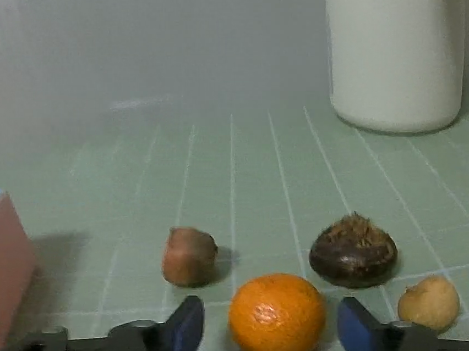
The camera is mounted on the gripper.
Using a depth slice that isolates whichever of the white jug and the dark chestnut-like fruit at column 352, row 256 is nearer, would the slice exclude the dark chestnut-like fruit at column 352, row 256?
no

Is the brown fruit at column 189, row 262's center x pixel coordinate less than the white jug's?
yes

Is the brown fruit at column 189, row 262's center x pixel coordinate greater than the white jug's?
no

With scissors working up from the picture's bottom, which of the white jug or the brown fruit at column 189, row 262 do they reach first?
the brown fruit

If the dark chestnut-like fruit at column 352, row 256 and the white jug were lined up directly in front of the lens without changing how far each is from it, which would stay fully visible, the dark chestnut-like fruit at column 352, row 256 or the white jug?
the dark chestnut-like fruit

